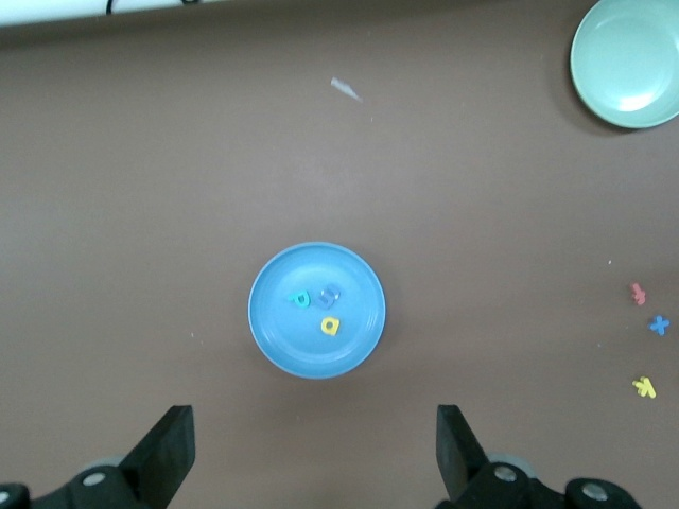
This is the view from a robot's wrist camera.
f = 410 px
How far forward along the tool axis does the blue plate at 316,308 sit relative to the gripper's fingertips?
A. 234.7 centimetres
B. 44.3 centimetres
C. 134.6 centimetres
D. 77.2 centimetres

B.

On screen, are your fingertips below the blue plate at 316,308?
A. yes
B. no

A.

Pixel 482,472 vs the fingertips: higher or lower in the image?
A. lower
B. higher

A.

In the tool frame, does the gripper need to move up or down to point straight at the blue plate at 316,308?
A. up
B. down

B.

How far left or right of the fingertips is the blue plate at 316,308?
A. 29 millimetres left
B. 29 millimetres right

A.

